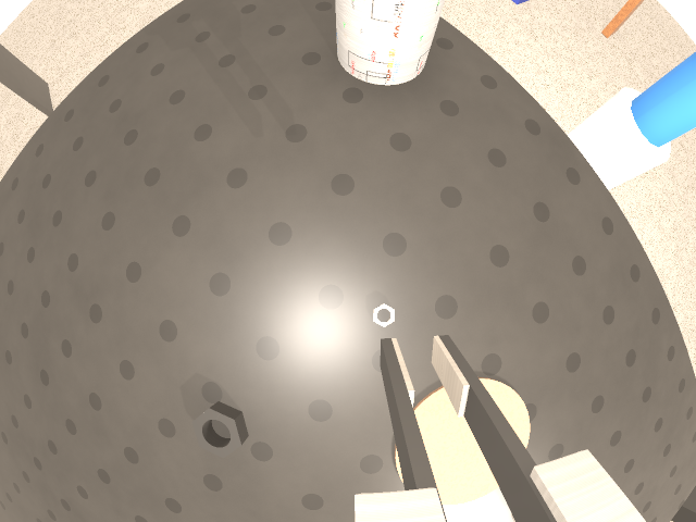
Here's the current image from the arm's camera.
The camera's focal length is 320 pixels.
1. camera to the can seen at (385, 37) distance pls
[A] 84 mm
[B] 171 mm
B
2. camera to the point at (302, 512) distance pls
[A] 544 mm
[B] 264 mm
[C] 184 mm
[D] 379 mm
C
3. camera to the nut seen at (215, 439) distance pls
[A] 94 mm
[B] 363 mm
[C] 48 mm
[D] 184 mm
D
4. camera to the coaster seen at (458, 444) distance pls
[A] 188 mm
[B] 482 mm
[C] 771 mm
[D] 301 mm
A
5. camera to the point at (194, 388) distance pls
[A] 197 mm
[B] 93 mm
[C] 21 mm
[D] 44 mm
A
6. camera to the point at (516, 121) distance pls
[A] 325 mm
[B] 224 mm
B
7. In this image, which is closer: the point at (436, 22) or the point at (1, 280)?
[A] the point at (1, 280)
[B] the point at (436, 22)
B
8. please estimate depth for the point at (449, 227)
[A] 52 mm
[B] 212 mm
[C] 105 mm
B
